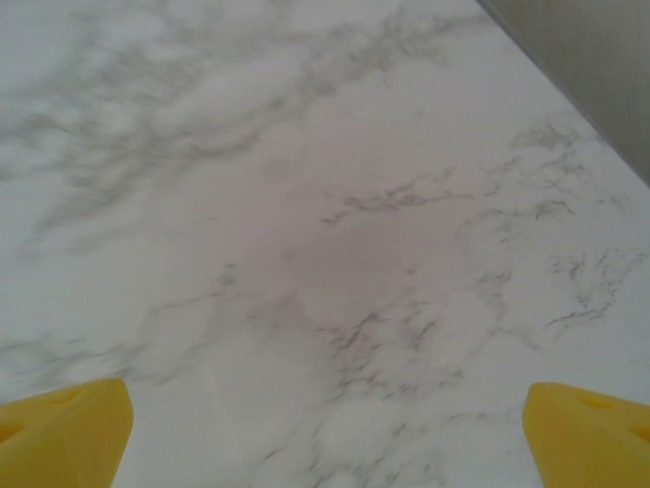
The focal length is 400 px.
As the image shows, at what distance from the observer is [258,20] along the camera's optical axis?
335 mm

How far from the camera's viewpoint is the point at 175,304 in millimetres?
240

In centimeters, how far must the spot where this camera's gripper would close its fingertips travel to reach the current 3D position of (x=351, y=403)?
13.1

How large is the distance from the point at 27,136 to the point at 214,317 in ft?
0.685

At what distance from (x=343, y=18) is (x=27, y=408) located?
13.64 inches

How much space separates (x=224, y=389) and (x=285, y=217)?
11.0cm

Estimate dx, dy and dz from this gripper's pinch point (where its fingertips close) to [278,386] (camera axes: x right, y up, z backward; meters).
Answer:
(-0.026, -0.040, -0.126)

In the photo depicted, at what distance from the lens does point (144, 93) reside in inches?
12.12

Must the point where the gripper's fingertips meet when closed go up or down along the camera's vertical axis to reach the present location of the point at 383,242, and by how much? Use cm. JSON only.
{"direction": "up", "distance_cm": 3.9}

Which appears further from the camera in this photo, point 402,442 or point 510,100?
point 510,100

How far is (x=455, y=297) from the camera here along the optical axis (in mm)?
235

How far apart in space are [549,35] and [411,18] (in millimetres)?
115

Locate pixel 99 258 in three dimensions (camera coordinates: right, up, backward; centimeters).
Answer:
(-14.4, -0.7, -25.4)

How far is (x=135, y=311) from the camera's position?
0.239 metres

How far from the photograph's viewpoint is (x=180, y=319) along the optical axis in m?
0.236

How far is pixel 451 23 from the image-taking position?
1.064ft

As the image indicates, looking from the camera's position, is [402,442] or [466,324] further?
[466,324]

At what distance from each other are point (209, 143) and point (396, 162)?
133 millimetres

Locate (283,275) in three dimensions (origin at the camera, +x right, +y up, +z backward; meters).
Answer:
(-0.025, -0.017, -0.245)

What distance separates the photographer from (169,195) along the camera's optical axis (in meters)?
0.270

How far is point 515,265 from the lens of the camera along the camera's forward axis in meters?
0.241

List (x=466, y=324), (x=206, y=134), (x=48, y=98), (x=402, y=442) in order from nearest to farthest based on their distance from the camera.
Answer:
(x=402, y=442)
(x=466, y=324)
(x=206, y=134)
(x=48, y=98)

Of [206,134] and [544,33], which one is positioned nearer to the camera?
[206,134]

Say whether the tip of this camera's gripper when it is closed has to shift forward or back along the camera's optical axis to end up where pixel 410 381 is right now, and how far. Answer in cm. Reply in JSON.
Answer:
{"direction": "forward", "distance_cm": 12.4}

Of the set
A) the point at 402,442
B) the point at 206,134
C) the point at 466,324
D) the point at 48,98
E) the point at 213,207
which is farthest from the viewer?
the point at 48,98

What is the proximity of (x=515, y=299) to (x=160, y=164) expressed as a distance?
9.79 inches

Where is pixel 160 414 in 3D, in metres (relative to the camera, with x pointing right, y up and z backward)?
(-0.089, -0.091, -0.216)
